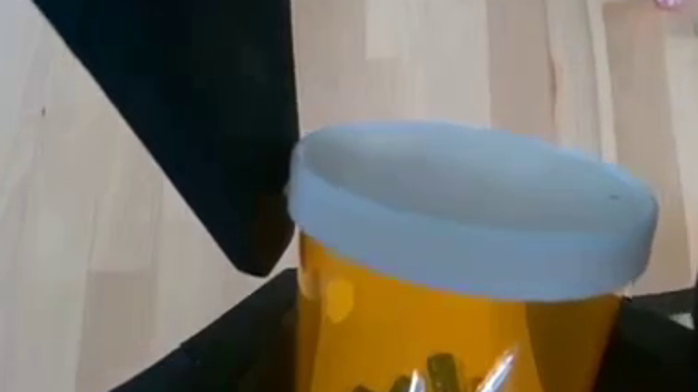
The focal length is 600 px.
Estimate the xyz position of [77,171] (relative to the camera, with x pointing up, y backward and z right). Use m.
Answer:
(0.017, -0.422, -0.190)

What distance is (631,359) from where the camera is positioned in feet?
0.24

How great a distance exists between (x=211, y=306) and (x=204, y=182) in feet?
1.14

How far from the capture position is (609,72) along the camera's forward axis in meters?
0.45

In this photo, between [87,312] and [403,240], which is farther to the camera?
[87,312]

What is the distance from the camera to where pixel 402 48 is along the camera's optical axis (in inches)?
17.77

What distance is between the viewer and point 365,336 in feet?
0.22

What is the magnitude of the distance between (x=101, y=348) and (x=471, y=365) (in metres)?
0.38

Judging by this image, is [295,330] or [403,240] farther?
[295,330]

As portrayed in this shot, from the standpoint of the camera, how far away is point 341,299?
6.8 cm

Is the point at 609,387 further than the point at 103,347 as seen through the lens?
No

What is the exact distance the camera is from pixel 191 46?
0.06m

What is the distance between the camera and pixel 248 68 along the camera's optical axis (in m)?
0.07

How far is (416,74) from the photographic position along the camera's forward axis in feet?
1.47

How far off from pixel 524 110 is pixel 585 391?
39.1 centimetres

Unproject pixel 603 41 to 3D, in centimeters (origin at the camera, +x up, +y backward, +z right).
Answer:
(12.1, -45.7, 19.9)

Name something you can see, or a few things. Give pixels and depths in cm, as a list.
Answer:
- orange medicine bottle (446,350): 6.5 cm

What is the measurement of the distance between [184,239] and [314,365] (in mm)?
353
